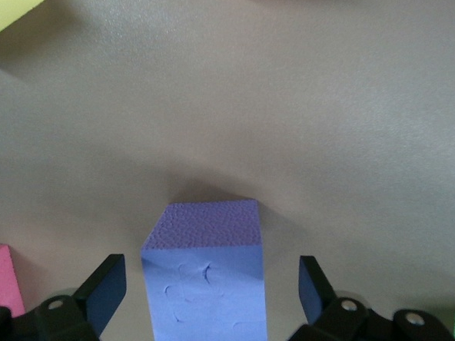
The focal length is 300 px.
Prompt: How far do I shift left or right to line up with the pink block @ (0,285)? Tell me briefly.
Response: Approximately 0.151 m left.

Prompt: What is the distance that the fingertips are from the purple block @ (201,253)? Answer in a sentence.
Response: The gap is 0.027 m.

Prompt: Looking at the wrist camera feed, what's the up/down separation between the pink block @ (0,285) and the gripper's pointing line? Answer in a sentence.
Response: Offset is 0.029 m down.

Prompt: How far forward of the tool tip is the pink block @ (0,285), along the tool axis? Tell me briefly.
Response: 0.040 m forward.

